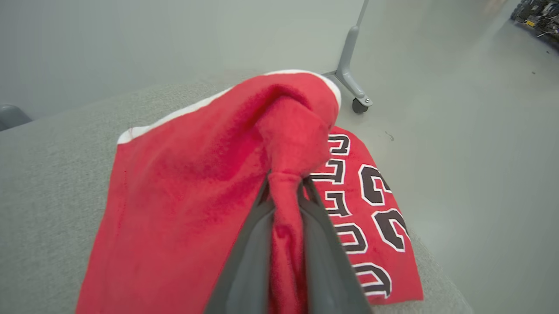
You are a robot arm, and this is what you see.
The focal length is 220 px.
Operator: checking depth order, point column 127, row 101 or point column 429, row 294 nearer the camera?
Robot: Point column 429, row 294, I think.
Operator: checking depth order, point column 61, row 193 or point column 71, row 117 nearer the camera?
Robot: Point column 61, row 193, I think.
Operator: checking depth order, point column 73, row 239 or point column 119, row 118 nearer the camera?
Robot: Point column 73, row 239, I think.
